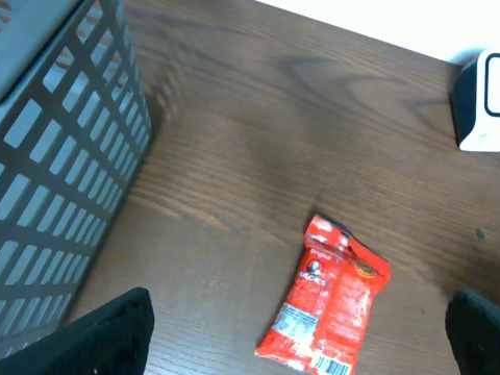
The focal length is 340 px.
1. To set a cup down as far from the grey basket at (57, 125) as possible, which side of the image should it go on, left or right?
right
2. Splitting the image down the middle, would the left piece hold less or more of the grey basket at (57, 125) than the right piece?
more
